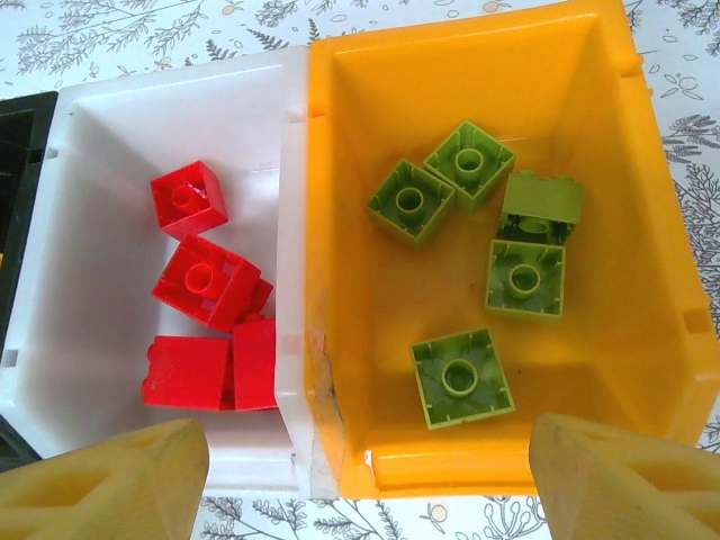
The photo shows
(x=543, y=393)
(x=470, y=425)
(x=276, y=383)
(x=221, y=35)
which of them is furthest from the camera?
(x=221, y=35)

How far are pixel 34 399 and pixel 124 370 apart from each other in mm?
48

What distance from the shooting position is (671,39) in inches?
9.23

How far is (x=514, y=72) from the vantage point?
18.2 cm

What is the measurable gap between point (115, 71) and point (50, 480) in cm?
32.3

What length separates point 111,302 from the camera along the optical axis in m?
0.21

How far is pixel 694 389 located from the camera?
124mm

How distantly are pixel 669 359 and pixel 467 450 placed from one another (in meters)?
0.07

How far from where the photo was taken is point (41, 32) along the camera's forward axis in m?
0.34

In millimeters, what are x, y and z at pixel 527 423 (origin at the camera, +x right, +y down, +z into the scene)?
(67, 63, 179)

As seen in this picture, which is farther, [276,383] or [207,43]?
[207,43]

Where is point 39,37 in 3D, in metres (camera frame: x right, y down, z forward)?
(-0.250, -0.179, 0.335)

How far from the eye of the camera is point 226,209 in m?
0.25

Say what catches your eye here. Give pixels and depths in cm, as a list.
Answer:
- white bin (113, 125): 21.0 cm
- orange bin (641, 203): 13.9 cm

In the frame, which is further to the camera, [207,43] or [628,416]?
[207,43]

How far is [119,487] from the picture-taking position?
0.208 feet

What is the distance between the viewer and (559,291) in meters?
0.18

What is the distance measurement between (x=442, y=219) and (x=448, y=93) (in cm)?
5.8
